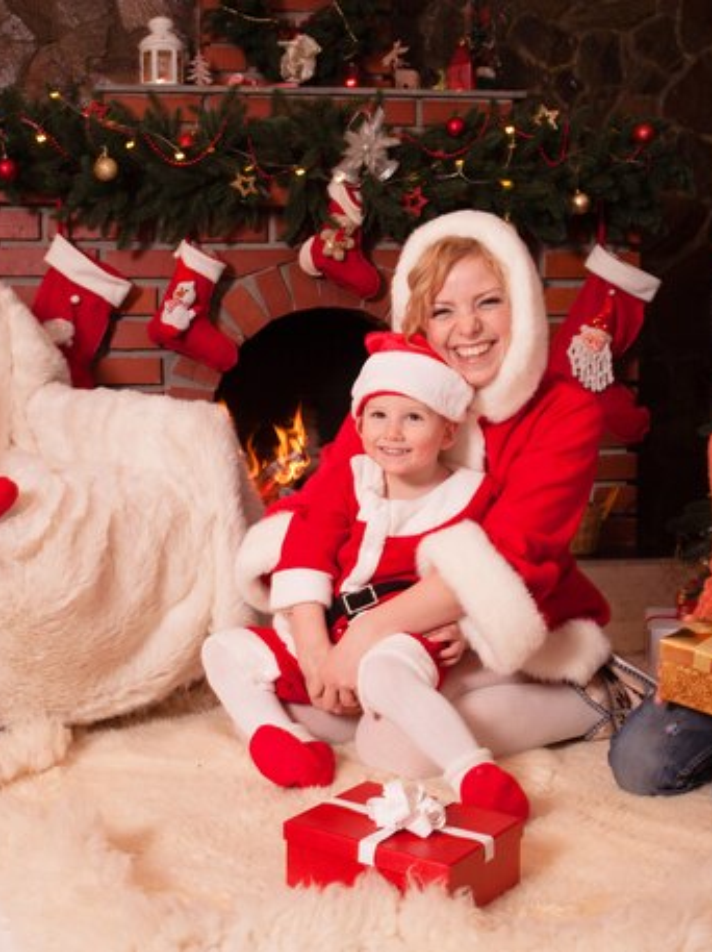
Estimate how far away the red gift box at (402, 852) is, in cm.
144.2
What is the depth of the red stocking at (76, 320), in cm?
303.5
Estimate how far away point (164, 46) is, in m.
3.29
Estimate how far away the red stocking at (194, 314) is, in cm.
305.9
